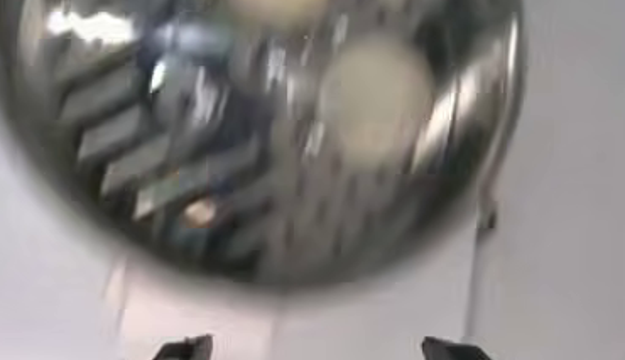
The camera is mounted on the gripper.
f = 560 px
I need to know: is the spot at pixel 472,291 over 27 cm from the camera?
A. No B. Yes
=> B.
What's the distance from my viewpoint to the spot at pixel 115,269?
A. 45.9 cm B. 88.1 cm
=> A.
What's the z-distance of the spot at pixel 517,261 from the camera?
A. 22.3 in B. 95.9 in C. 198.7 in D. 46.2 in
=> A.
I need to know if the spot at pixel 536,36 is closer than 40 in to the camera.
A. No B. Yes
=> B.
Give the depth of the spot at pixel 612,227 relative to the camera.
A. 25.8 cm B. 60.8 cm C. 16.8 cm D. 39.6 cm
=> B.
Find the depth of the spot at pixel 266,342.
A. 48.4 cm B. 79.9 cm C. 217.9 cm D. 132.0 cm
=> A.
